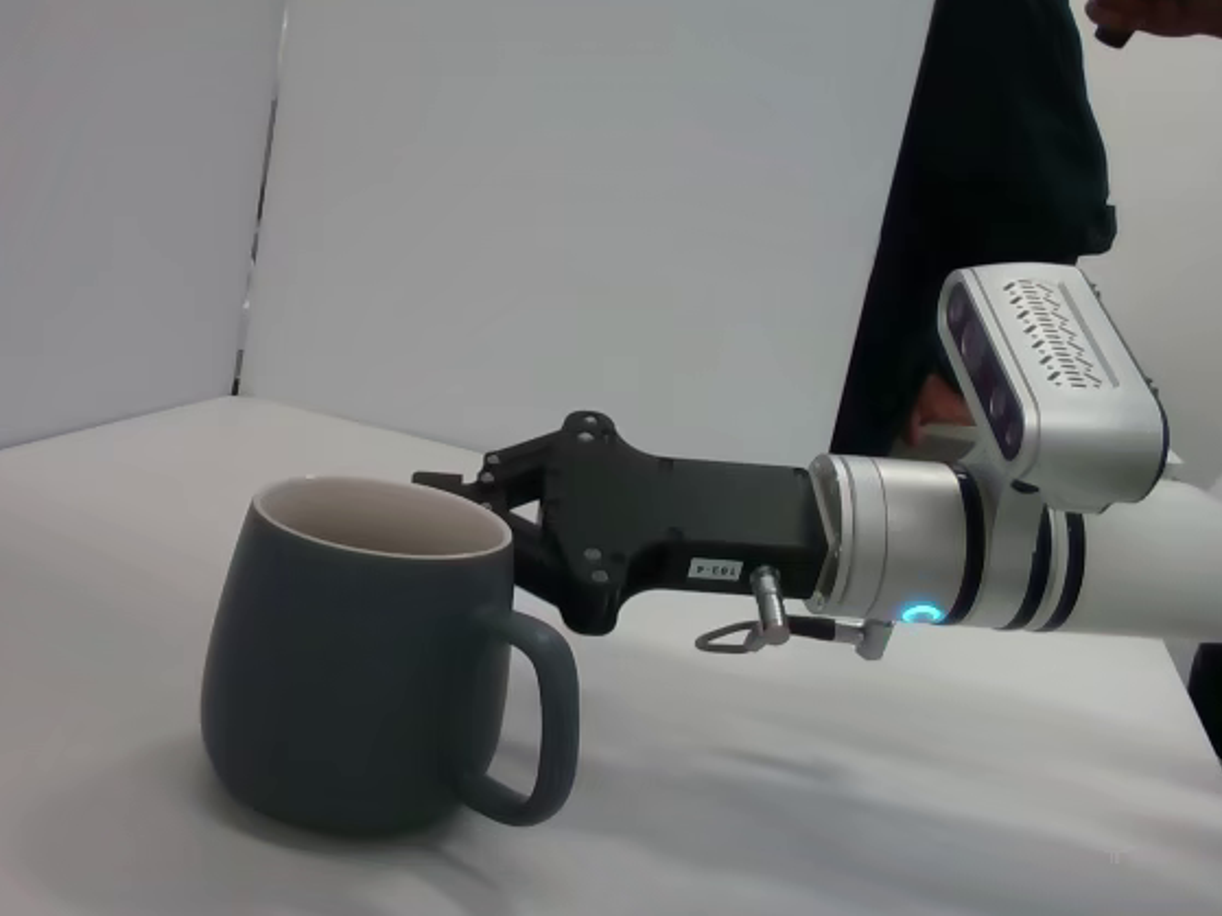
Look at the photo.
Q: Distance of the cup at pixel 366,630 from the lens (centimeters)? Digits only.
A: 37.4
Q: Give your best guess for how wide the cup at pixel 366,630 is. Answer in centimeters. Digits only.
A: 11.0
